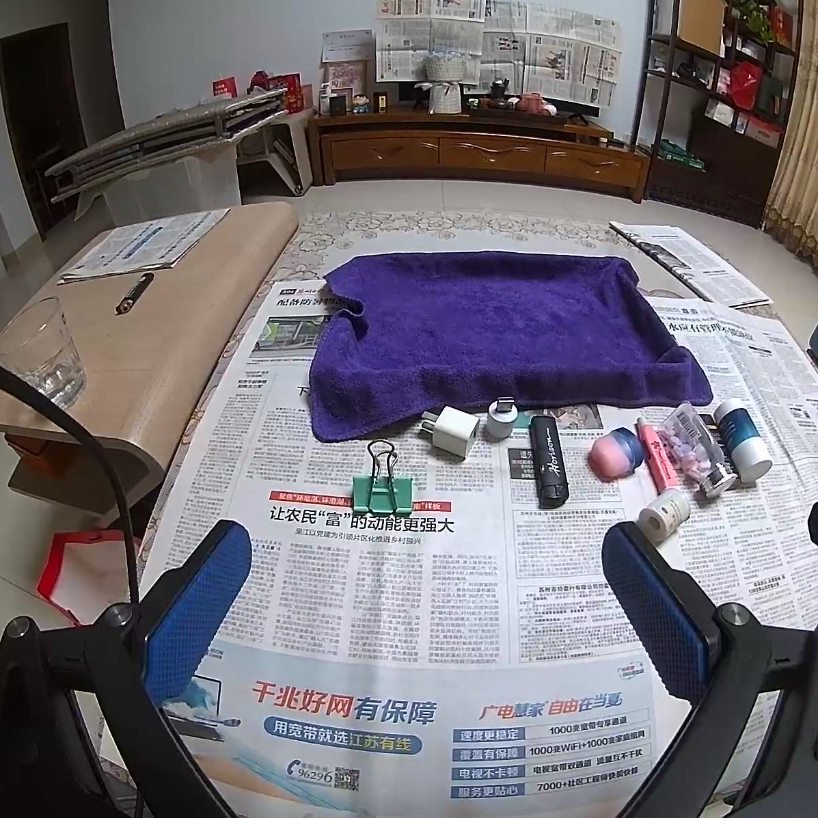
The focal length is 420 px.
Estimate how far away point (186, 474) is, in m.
0.305
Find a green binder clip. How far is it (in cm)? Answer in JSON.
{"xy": [382, 485], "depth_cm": 28.8}
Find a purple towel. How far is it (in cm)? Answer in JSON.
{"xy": [497, 333], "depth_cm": 42.0}
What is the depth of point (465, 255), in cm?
47.8
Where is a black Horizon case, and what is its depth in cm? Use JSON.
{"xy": [548, 461], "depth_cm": 30.7}
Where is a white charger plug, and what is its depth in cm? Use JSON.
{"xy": [454, 432], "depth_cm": 30.9}
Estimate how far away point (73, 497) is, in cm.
40.0
